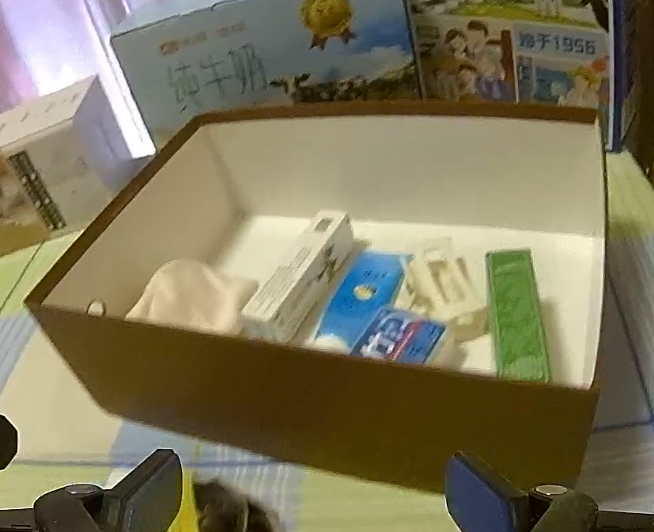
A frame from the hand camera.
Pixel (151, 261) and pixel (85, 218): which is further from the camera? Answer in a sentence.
Pixel (85, 218) lies farther out.
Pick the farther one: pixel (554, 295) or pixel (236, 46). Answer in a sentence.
Pixel (236, 46) is deeper.
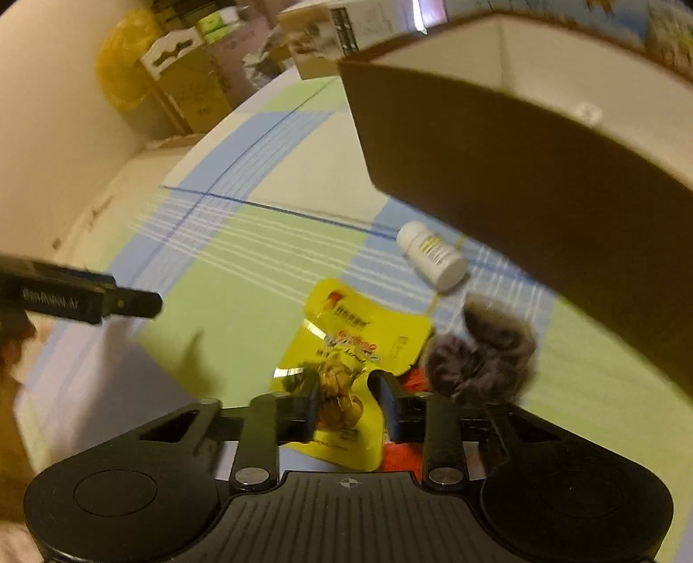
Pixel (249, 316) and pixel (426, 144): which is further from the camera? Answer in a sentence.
Pixel (249, 316) lies farther out.
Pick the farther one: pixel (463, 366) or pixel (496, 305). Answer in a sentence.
Pixel (496, 305) is deeper.
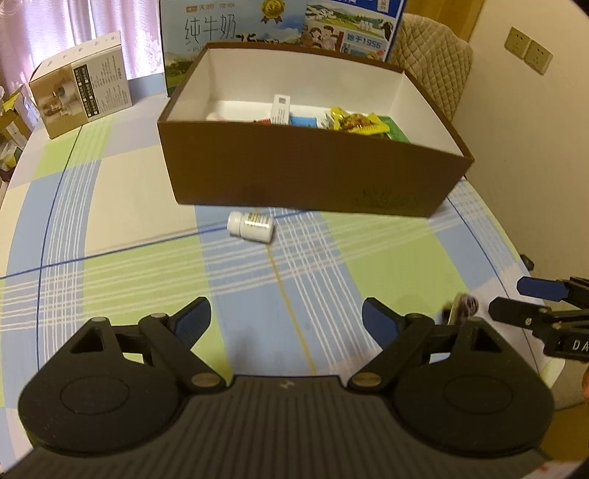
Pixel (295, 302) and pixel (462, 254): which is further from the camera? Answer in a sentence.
Pixel (462, 254) lies farther out.
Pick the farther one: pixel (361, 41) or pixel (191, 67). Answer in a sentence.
Pixel (361, 41) is deeper.
